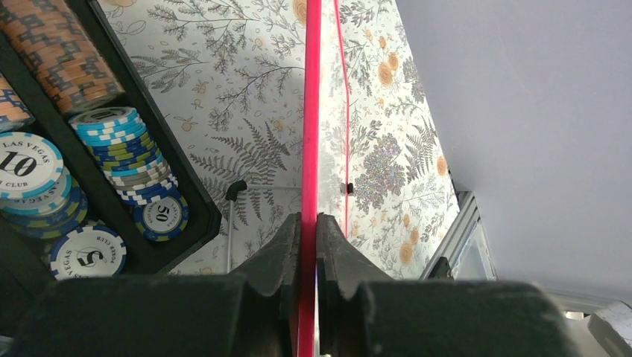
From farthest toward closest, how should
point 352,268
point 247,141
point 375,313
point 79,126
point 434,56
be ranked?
point 434,56
point 247,141
point 79,126
point 352,268
point 375,313

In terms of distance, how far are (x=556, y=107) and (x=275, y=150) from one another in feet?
1.756

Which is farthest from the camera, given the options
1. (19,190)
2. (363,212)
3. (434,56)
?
(434,56)

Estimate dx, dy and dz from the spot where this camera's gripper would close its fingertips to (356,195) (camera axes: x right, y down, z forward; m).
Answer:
(0.058, 0.002, 0.314)

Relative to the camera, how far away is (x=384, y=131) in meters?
0.523

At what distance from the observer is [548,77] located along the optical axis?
1.832 feet

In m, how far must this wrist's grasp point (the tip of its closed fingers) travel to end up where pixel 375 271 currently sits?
0.071

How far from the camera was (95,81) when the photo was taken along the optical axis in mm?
193

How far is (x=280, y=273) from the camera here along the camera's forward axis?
0.078m

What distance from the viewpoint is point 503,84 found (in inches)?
23.80

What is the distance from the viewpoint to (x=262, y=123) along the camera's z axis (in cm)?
35.9

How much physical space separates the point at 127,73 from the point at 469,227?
0.726 metres

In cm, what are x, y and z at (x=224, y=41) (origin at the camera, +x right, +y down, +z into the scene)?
(-9.7, -14.6, 33.1)

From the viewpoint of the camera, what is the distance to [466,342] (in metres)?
0.030

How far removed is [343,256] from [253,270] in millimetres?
26

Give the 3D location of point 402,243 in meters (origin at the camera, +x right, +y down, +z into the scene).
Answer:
(0.144, 0.105, 0.542)

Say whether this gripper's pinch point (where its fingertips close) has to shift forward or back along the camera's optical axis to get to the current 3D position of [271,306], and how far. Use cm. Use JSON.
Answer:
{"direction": "back", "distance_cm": 10.5}

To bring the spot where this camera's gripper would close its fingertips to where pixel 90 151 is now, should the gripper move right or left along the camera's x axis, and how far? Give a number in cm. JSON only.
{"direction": "left", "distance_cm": 14.3}

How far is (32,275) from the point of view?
181 millimetres

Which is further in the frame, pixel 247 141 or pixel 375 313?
pixel 247 141

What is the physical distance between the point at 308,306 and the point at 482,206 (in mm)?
772

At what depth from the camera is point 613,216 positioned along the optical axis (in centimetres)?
61.6

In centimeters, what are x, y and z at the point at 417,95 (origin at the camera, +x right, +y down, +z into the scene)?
(19.0, -16.4, 60.6)

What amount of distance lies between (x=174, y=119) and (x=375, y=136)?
308 millimetres

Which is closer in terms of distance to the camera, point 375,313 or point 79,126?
point 375,313

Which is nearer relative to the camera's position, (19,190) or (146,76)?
(19,190)

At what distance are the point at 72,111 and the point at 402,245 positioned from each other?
1.573 feet
